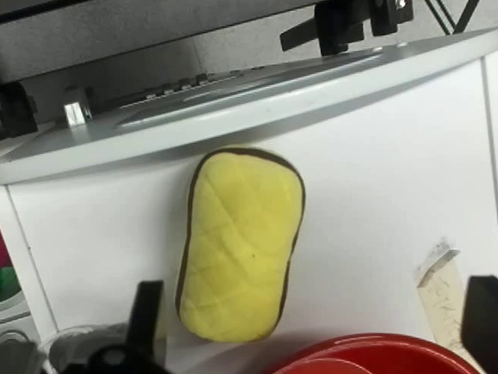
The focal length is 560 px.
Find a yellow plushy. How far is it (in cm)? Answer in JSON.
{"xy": [246, 202], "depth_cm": 23.2}
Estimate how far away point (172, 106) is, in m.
0.297
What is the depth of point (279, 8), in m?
0.374
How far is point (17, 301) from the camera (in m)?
0.666
